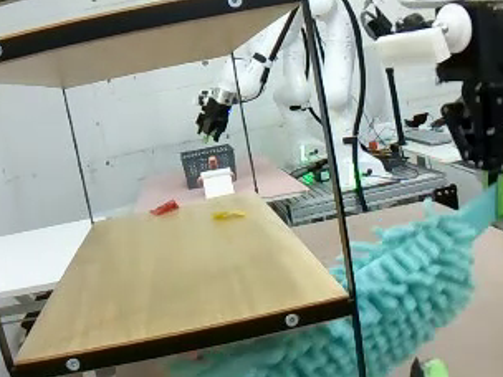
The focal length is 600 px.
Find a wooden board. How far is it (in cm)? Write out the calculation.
Location: (154, 286)
Edges: (46, 306), (310, 252)
Size in the image = √((310 − 46)² + (306 − 252)²) = 269 px
Actual size ≈ 19.3 cm
Depth = focal length × actual size / size in the image = 600 × 19.3 / 269 = 43.0 cm
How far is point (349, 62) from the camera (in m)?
2.015
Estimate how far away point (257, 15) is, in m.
0.316
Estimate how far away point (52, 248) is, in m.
1.400
